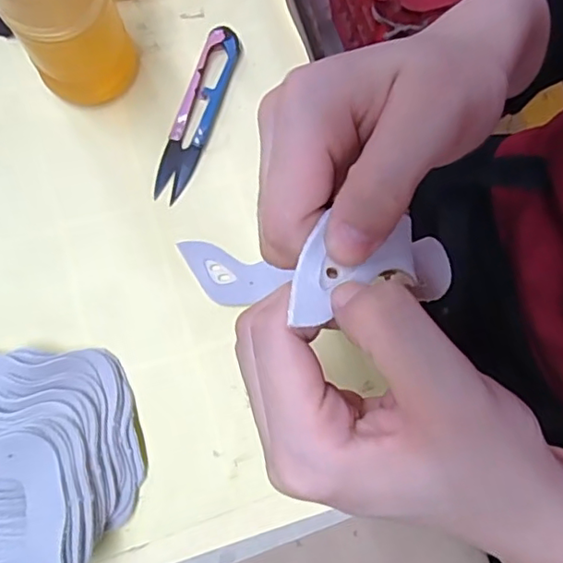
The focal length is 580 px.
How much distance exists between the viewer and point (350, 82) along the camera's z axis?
0.575ft

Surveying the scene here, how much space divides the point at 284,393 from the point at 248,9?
25.5 cm

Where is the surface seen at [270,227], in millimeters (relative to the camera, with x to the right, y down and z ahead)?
(-3, -17, 179)

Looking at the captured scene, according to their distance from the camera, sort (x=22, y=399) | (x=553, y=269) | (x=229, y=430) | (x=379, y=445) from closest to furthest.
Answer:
(x=379, y=445) < (x=22, y=399) < (x=229, y=430) < (x=553, y=269)

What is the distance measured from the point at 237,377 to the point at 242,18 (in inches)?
8.00

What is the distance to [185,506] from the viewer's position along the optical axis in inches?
11.38

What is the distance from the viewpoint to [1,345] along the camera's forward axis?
295mm

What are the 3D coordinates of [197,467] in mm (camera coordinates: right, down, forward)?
(-42, 93, 293)

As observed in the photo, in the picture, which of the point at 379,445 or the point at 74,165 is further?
the point at 74,165

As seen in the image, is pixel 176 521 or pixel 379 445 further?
pixel 176 521

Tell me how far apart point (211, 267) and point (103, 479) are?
0.115 m

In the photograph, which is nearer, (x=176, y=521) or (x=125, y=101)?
(x=176, y=521)

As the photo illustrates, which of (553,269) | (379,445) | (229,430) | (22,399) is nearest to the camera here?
(379,445)

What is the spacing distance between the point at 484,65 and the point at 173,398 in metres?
0.209

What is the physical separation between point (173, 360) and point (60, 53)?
0.156m

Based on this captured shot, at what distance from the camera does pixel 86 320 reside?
0.987 ft

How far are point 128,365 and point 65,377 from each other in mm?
32

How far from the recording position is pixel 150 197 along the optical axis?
317 mm

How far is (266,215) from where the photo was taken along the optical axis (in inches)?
7.12

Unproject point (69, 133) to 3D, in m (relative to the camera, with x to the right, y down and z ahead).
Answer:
(-0.115, -0.081, 0.319)

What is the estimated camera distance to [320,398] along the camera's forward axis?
0.549 ft

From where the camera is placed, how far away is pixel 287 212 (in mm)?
176

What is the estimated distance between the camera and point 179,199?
31.5 centimetres
